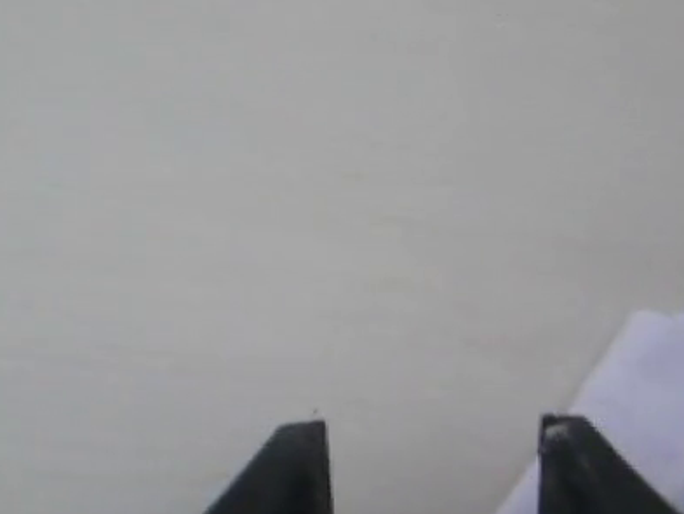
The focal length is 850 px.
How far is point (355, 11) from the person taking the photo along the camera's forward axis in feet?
0.611

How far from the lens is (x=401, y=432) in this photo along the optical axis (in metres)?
0.158

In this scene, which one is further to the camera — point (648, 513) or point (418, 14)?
point (418, 14)

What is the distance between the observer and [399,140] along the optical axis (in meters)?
0.176

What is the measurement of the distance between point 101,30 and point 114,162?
31mm

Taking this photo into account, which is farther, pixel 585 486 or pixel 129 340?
pixel 129 340

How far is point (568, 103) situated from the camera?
0.175 metres

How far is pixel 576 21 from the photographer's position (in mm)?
181

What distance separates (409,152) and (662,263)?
0.055 metres

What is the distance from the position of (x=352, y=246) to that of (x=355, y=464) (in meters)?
0.042

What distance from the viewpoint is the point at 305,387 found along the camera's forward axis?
0.532 feet

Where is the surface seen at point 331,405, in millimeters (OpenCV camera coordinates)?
(-2, 28, 161)

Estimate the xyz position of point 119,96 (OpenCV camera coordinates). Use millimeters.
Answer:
(-46, -33, 185)

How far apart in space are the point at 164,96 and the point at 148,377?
0.059 m

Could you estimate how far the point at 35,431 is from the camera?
0.165 meters

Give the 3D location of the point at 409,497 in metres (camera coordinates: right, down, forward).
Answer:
(0.012, 0.043, 0.154)

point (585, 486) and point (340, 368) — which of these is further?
point (340, 368)

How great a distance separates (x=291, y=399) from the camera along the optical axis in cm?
16.2

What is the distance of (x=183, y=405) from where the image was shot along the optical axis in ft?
0.536

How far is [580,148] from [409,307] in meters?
0.048

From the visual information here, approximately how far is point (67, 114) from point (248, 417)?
0.075m
